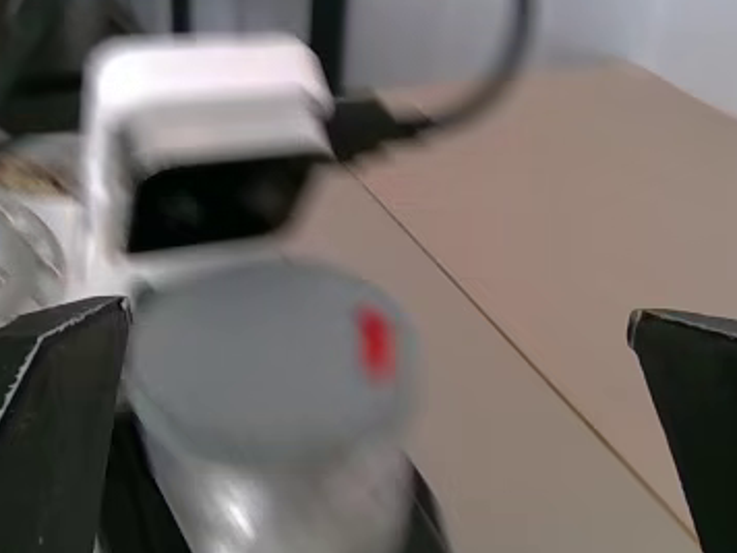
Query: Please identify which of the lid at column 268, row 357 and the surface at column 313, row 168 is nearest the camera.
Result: The nearer one is the lid at column 268, row 357.
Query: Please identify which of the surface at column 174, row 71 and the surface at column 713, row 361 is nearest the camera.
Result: The nearer one is the surface at column 713, row 361.
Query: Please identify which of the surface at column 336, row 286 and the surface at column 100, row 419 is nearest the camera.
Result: The nearer one is the surface at column 100, row 419.
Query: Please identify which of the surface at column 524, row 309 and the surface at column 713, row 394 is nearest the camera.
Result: The nearer one is the surface at column 713, row 394.
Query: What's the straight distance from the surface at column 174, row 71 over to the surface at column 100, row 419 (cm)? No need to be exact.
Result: About 8 cm apart.
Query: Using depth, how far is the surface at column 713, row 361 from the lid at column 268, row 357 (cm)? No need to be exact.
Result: That's roughly 7 cm.
